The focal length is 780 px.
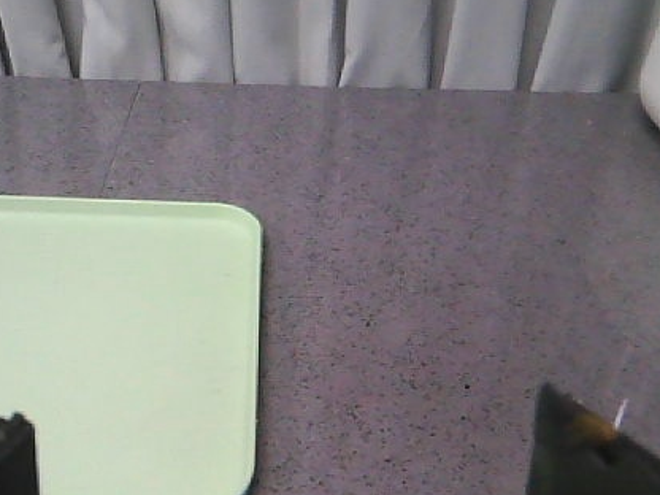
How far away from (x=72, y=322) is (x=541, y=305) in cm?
28.9

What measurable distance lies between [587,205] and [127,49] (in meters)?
0.434

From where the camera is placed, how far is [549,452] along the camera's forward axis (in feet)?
0.358

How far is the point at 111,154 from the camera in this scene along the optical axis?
624 mm

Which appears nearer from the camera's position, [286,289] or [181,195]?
[286,289]

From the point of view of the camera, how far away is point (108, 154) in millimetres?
624

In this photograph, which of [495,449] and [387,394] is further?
[387,394]

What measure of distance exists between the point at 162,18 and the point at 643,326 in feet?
1.618

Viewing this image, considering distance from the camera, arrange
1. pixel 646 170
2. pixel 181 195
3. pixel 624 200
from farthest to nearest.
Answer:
pixel 646 170 → pixel 624 200 → pixel 181 195

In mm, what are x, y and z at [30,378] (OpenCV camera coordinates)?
(-161, 70, 409)

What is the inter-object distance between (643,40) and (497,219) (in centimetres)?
29.8

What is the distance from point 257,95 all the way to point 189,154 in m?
0.132

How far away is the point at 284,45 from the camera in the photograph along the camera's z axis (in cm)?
74.1

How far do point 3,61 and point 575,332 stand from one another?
22.76 inches

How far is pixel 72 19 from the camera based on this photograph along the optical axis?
2.393ft

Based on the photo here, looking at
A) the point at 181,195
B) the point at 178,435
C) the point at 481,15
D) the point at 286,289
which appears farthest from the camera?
the point at 481,15

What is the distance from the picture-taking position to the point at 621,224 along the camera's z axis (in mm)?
590

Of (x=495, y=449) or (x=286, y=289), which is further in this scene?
(x=286, y=289)

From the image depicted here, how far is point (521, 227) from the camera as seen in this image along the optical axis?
577 mm

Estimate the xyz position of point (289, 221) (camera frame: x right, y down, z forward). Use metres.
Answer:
(-0.029, -0.019, 0.561)

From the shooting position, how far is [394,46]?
0.742 m

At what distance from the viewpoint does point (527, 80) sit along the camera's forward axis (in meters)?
0.784

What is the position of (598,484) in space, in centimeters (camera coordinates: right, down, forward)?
(3.2, 2.8, 9.6)
